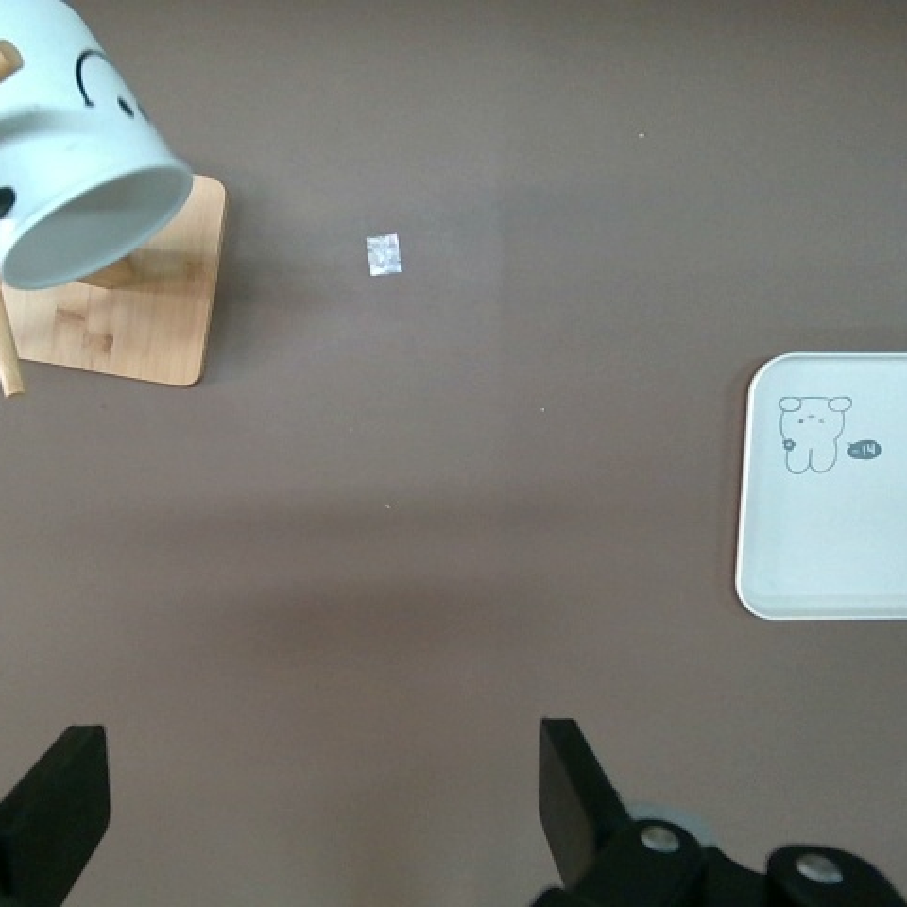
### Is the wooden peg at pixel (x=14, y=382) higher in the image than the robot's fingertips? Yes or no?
Yes.

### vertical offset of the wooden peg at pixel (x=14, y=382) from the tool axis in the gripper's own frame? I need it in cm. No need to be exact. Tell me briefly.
It's 8 centimetres up in the gripper's frame.

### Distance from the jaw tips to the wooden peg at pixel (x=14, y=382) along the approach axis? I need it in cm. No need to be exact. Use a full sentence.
Moving straight along its axis, the tool tip reaches the level of the wooden peg at pixel (x=14, y=382) after 17 centimetres.

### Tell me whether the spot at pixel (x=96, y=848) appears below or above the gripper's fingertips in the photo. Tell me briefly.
The spot at pixel (x=96, y=848) appears below the gripper's fingertips in the photo.

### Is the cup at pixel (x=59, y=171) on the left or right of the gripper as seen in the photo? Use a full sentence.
With the gripper as reference, the cup at pixel (x=59, y=171) sits to the left.

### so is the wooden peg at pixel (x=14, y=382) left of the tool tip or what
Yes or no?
Yes.

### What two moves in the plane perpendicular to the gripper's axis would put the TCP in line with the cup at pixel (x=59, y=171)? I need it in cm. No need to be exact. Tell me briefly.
Move 11 centimetres left and 16 centimetres up.

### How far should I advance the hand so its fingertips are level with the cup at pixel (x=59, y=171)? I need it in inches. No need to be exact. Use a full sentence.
The remaining forward travel before the fingers are even with the cup at pixel (x=59, y=171) is 5 inches.

